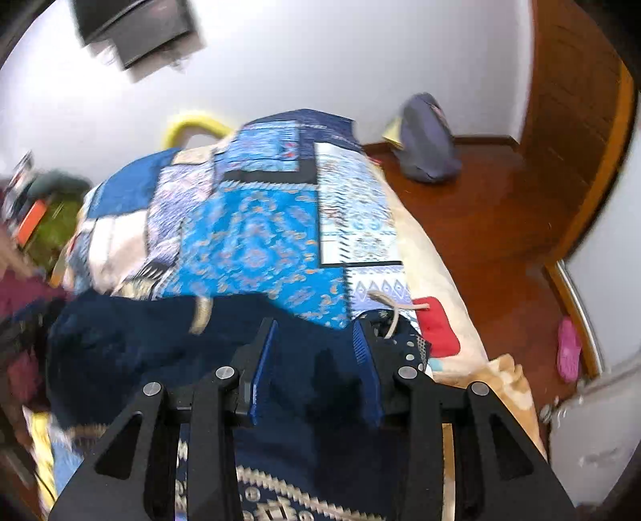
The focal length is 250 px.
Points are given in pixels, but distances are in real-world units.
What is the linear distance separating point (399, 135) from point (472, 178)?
0.479m

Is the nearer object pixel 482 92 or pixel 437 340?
pixel 437 340

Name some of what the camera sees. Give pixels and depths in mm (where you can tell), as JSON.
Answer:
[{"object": "grey bag", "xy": [428, 144], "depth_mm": 1017}, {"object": "pink slipper", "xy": [568, 348]}, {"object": "wooden floor", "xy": [480, 224], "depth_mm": 920}]

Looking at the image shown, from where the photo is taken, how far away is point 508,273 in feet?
2.476

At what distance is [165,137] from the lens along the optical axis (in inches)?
41.44

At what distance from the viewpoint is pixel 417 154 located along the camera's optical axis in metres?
1.053

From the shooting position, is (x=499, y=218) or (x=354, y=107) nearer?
(x=499, y=218)

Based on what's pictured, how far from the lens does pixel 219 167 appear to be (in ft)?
1.491

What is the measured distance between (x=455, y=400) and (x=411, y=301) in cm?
24.3

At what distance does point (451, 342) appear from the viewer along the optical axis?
26.6 centimetres

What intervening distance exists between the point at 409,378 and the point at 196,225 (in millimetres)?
385

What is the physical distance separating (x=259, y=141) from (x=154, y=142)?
42.23 inches

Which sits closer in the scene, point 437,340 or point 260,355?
point 260,355

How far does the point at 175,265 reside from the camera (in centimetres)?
32.9

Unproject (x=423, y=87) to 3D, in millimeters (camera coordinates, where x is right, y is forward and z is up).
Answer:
(613, 1005, 989)

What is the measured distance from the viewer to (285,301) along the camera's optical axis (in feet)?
1.008

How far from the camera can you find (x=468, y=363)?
8.83 inches

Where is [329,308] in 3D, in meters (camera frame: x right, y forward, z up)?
(0.021, 0.299, -0.052)
